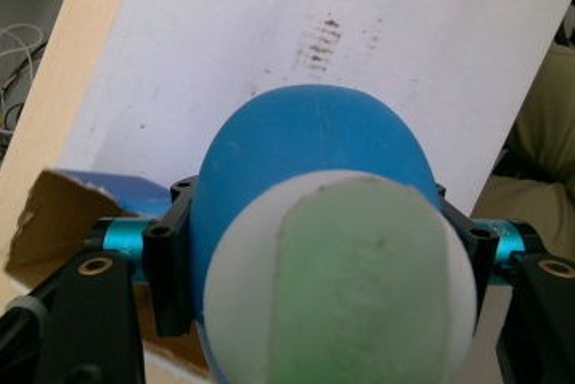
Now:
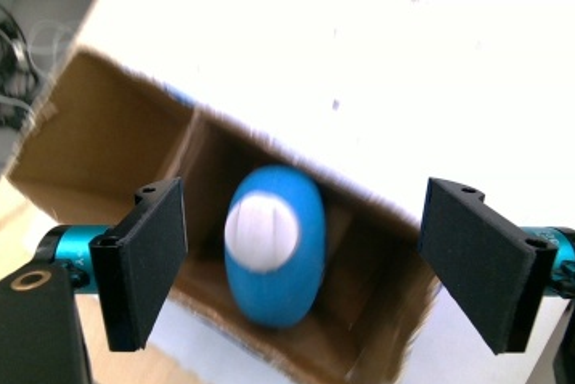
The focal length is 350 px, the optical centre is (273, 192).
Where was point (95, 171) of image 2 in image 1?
[67, 239]
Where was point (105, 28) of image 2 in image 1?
[54, 91]
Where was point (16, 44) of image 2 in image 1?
out of view
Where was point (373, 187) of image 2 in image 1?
hidden
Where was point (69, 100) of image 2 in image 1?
[41, 203]
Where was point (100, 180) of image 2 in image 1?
[72, 244]
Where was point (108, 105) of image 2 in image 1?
[71, 193]
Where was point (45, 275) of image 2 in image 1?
on the gripper
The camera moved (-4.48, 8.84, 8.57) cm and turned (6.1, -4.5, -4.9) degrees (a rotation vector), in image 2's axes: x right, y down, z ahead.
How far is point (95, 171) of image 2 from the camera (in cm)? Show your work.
Match in image 1: (67, 239)
Lens distortion: small
Corrected for the turn = (67, 239) rotated by (-6.1, 4.5, 4.9) degrees = (95, 258)
Disparity in y = 258 - 171 = 87 px
Pixels from centre = 258 - 192 = 66 px
Depth = (focal length · move down - pixels from centre · move ahead) / disparity = (350 · 8.84 - 66 · 8.57) / 87 = (3094 - 565.62) / 87 = 2528.38 / 87 = 29.1 cm
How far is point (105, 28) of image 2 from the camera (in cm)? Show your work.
Match in image 1: (54, 91)
Lens distortion: small
Corrected for the turn = (54, 91) rotated by (-6.1, 4.5, 4.9) degrees = (103, 118)
Disparity in y = 118 - 28 = 90 px
Pixels from centre = 118 - 192 = -74 px
Depth = (focal length · move down - pixels from centre · move ahead) / disparity = (350 · 8.84 - (-74) · 8.57) / 90 = (3094 - (-634.18)) / 90 = 3728.18 / 90 = 41.4 cm
